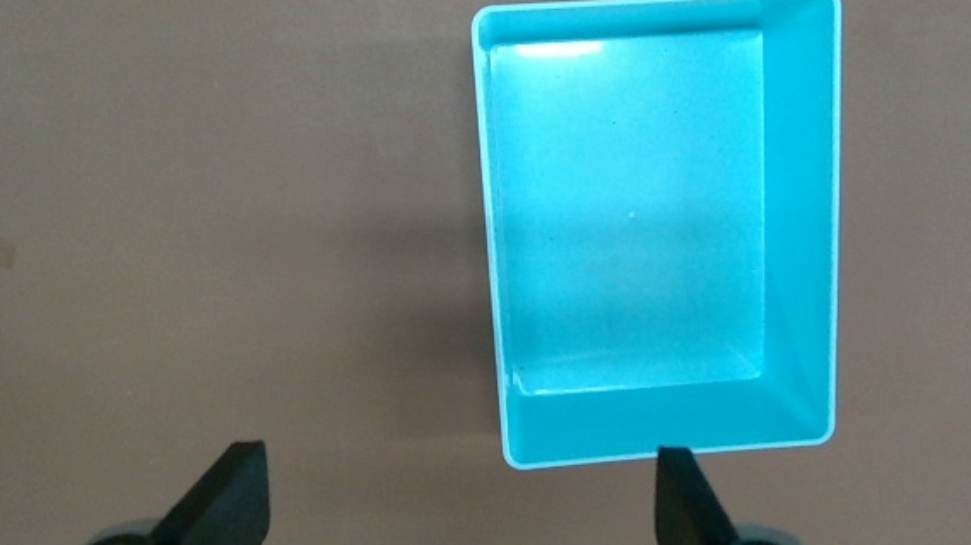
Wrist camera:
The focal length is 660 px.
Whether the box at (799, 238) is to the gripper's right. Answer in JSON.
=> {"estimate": true}
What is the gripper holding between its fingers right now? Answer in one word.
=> Nothing
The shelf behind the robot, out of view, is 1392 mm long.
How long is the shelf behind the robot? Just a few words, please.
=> 1392 mm long
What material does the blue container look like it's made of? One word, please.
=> Plastic
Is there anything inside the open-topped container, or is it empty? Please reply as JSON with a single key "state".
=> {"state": "empty"}
